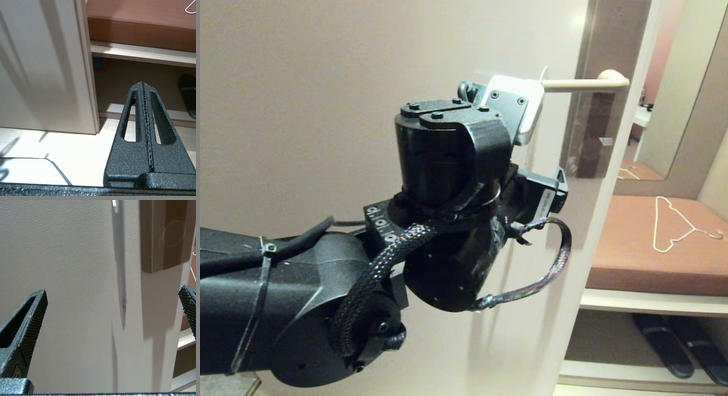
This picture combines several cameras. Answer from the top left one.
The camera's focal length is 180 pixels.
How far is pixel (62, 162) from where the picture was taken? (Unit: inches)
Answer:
31.6in
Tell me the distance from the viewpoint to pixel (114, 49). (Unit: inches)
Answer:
23.0in
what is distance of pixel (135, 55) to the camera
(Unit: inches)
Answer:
22.2in
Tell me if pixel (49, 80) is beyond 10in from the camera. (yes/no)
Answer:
yes
